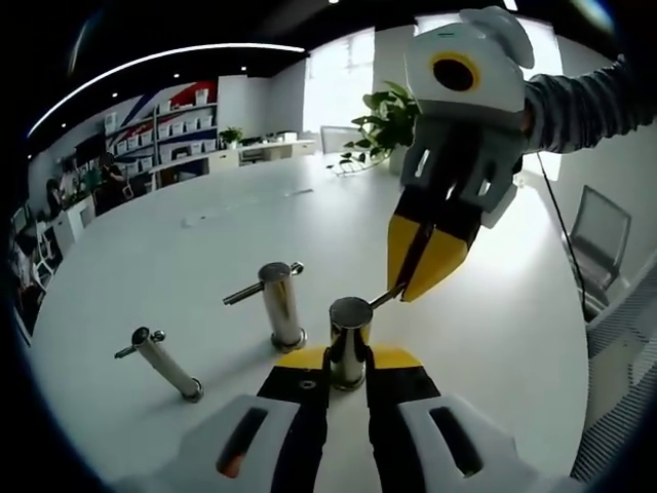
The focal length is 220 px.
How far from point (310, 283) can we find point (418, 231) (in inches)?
4.81

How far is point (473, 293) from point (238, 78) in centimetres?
608.0

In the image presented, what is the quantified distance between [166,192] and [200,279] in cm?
65.9

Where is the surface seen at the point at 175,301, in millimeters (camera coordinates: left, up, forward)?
(170, -51, 167)

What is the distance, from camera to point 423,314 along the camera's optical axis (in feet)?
0.57

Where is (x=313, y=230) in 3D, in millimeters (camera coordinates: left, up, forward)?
(42, 29, 307)

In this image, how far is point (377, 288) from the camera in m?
0.20

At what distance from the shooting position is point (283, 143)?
3.01 metres

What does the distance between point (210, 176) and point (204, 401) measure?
884 millimetres

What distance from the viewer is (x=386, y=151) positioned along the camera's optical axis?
67.5 centimetres

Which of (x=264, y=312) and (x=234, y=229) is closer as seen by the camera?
(x=264, y=312)

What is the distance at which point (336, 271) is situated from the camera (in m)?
0.23

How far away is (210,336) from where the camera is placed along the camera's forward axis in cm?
14.2

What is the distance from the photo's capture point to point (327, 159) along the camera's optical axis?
0.98 meters

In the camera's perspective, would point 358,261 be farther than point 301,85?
No

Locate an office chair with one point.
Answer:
(601, 241)

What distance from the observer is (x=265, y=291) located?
0.369 ft

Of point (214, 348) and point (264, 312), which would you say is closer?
point (214, 348)
